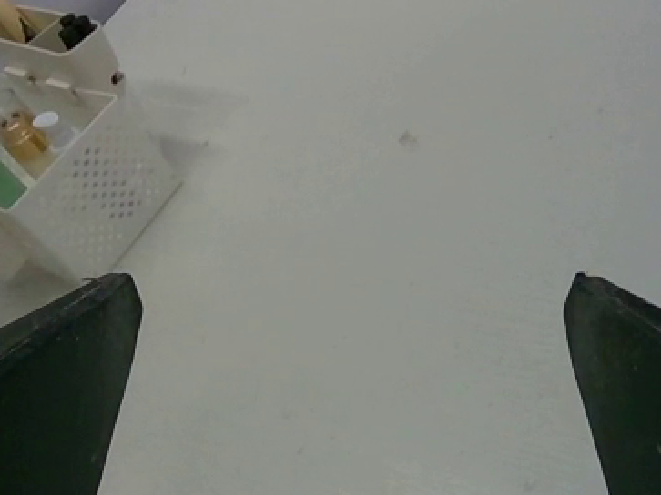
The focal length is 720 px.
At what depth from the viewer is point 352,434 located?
41.1cm

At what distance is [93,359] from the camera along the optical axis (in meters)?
0.129

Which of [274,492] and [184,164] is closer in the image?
[274,492]

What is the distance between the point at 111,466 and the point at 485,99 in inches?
14.32

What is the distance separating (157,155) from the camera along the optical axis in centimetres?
58.5

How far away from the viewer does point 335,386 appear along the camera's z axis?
0.433 meters

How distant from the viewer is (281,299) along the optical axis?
0.490m

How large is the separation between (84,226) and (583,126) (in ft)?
1.214

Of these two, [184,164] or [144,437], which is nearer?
[144,437]

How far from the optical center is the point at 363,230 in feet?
1.648

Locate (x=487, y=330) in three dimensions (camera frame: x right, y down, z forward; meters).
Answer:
(0.091, 0.047, 0.419)

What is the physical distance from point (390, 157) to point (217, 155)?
164 mm

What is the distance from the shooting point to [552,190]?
461 mm

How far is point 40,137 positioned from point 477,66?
359mm

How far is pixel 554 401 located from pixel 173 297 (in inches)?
11.00

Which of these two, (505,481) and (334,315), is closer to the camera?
(505,481)

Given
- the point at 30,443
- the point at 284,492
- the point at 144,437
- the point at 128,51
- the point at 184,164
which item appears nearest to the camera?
the point at 30,443

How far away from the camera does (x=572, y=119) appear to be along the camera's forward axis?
493 millimetres

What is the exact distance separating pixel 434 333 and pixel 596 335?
0.993ft

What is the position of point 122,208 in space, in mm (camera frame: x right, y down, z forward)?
(-163, -31, 568)

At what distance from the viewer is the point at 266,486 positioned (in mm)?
410

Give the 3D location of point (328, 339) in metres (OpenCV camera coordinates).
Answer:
(-0.001, 0.057, 0.456)

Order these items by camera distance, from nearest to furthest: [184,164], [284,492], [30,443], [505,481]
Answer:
[30,443], [505,481], [284,492], [184,164]
